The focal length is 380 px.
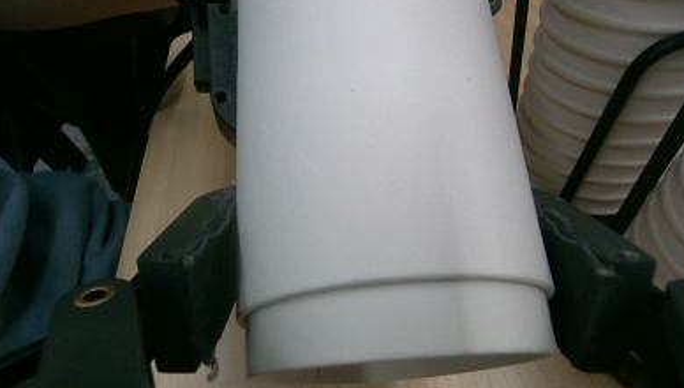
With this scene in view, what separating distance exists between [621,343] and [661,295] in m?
0.011

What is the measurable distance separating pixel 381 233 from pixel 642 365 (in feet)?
0.170

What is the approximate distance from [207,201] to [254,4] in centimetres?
4.6

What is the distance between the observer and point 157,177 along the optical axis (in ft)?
1.039

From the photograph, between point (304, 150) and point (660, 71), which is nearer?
point (304, 150)

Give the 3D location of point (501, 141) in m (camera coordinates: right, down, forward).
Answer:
(0.031, -0.010, 0.075)

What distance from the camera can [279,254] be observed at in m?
0.067

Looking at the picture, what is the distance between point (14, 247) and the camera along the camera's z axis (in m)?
0.213

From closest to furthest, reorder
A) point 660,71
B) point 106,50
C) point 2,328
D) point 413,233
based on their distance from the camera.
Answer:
point 413,233 → point 660,71 → point 2,328 → point 106,50

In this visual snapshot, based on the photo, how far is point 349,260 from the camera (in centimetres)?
6.2

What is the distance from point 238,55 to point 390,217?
0.056m

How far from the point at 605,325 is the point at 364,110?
0.057 m

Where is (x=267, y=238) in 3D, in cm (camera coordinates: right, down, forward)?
(-1.4, 0.8, 7.0)

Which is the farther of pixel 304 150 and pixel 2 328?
pixel 2 328

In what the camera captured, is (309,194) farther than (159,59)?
No

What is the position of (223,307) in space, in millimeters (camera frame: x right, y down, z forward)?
(-24, 23, 77)

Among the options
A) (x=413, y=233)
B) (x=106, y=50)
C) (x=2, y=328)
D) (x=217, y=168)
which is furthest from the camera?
(x=106, y=50)

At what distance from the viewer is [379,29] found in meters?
0.073

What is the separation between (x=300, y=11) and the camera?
7.7 centimetres

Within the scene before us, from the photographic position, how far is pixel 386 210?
6.4 centimetres

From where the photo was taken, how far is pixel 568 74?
0.582 feet

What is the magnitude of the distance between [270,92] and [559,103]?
0.168 meters

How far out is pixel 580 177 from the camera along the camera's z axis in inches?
7.90
